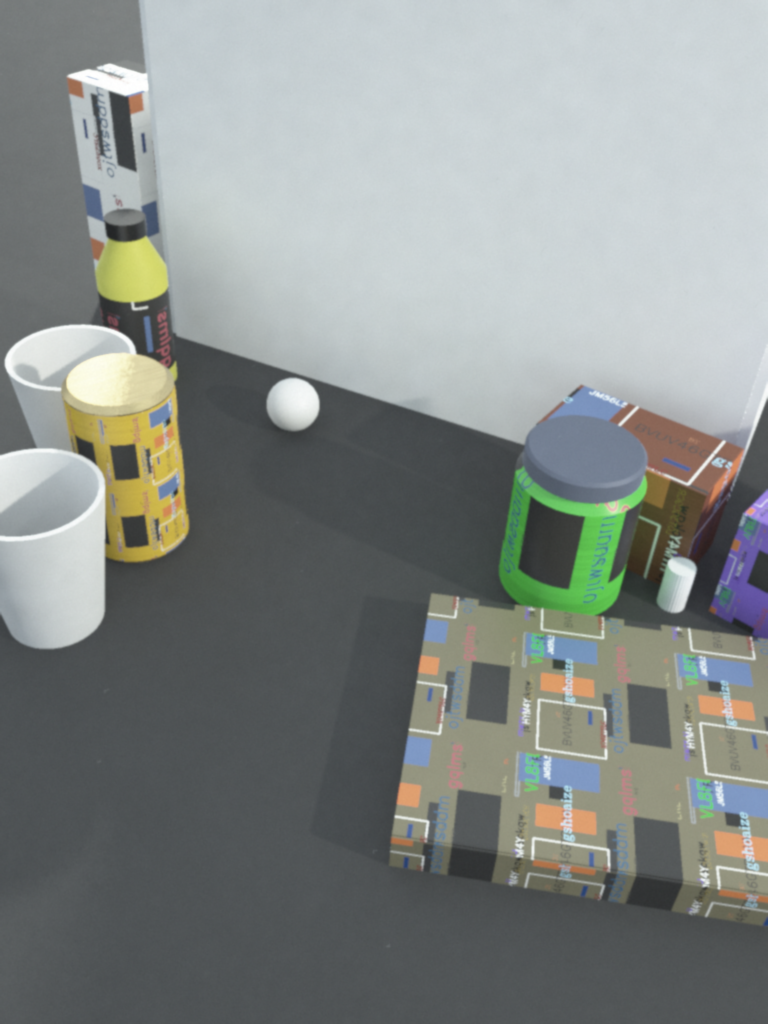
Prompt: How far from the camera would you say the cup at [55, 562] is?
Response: 54.7 centimeters

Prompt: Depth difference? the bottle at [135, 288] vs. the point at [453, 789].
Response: 24.9 centimeters

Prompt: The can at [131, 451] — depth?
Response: 59.8 centimeters

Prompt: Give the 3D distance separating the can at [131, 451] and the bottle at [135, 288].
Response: 20.6 centimeters

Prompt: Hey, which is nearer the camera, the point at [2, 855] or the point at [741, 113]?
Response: The point at [2, 855]

